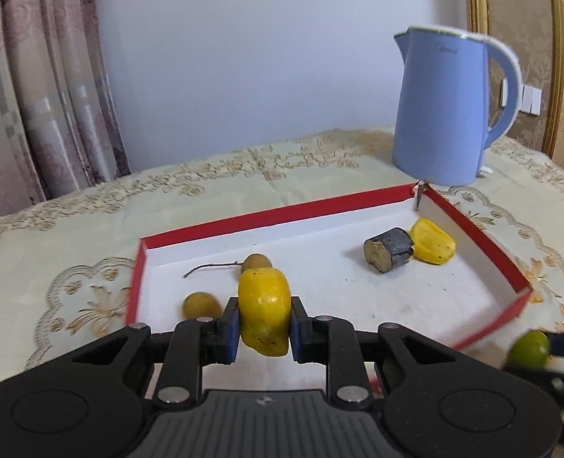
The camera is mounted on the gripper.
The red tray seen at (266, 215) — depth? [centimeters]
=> 30.6 cm.
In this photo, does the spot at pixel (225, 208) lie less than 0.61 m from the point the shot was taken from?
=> Yes.
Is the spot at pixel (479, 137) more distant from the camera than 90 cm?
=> No.
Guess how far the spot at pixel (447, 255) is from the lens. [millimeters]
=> 262 mm.
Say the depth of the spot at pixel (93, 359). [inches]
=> 2.9 in.
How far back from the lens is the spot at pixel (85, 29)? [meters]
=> 0.738 m.
